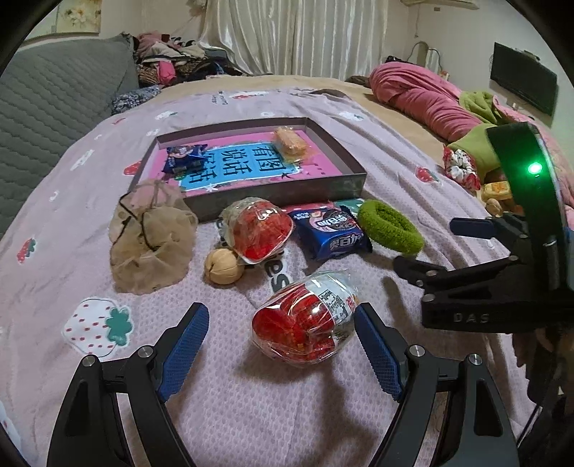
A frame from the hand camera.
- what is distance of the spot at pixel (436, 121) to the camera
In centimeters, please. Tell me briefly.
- About 53.0 cm from the camera.
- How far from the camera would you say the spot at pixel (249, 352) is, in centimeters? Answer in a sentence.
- I'd estimate 13.9 cm.
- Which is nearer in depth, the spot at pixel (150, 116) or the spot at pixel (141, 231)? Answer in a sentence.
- It's the spot at pixel (141, 231).
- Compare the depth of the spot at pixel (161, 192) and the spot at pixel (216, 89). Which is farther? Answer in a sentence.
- The spot at pixel (216, 89) is the farther one.
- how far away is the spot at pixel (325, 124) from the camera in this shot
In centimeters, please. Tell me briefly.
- Roughly 42.5 cm.
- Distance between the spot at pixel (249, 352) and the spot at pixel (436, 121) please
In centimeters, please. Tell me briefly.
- ~83.3 cm
